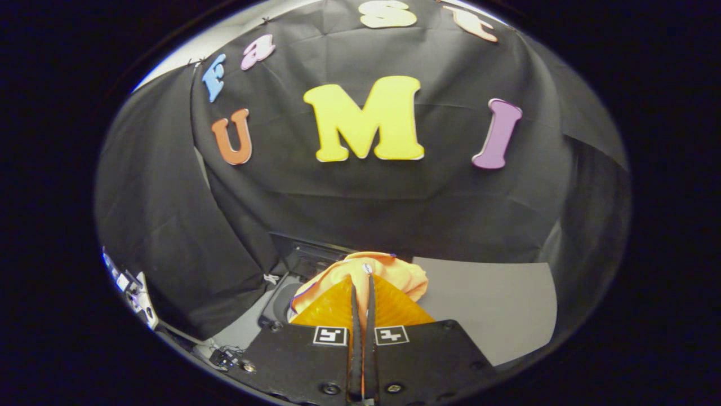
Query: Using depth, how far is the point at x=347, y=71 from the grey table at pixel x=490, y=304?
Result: 0.760 metres.
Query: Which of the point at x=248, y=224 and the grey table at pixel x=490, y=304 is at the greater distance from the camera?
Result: The point at x=248, y=224.
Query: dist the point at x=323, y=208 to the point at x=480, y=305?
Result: 0.713 metres.
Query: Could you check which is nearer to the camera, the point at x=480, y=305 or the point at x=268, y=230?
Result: The point at x=480, y=305.
